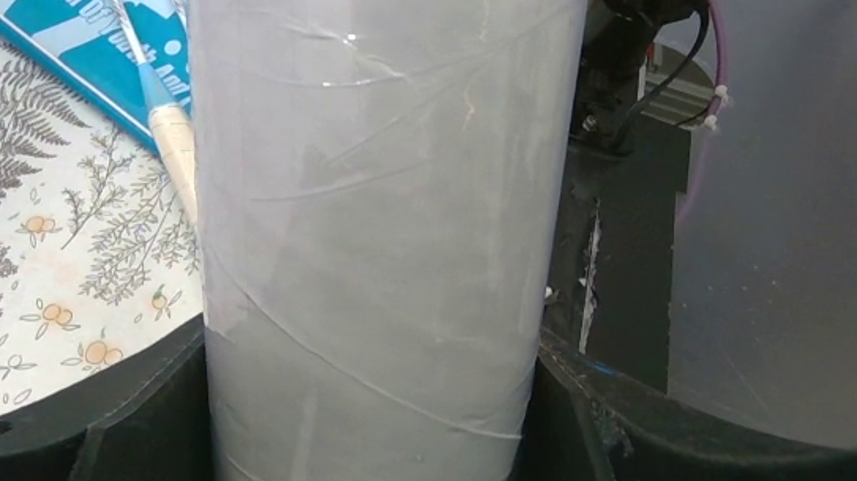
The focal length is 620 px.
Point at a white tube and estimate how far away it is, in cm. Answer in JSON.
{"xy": [389, 7], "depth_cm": 7.0}
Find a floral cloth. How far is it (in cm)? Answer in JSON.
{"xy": [41, 251], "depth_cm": 36.3}
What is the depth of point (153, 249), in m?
0.37
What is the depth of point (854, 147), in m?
0.50
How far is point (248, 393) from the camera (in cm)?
9.3
